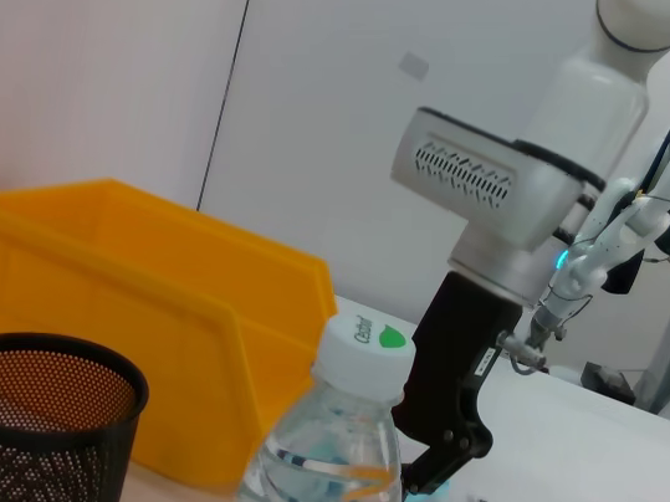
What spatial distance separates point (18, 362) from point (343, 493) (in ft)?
0.587

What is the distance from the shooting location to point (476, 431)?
46.2cm

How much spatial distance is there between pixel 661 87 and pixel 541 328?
91.5 centimetres

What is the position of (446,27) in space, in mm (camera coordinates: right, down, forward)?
(116, -232, 785)

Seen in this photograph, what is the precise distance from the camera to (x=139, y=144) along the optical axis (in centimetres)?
72.0

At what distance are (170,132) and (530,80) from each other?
37.1 cm

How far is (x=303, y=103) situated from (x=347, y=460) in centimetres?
64.2

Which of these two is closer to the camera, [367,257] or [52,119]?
[52,119]

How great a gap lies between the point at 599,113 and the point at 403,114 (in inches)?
15.20

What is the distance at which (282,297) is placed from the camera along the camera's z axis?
21.04 inches

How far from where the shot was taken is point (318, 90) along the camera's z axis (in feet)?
2.747

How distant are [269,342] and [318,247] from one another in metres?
0.345

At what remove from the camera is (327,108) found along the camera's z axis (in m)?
0.839

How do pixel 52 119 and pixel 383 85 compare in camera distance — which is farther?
pixel 383 85

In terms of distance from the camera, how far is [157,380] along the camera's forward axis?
16.90 inches

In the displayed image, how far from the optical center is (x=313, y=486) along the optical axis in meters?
0.247

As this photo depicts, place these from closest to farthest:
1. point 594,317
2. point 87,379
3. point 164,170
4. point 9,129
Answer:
point 87,379
point 9,129
point 164,170
point 594,317

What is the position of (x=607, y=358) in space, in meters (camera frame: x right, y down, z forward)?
(0.913, 0.361, 2.558)

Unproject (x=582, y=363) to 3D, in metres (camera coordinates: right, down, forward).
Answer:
(0.839, 0.382, 2.585)

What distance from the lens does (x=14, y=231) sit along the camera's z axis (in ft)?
1.412

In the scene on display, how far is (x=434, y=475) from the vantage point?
46.6 cm

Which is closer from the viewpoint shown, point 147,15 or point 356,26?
point 147,15

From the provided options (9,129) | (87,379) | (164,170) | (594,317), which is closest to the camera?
(87,379)
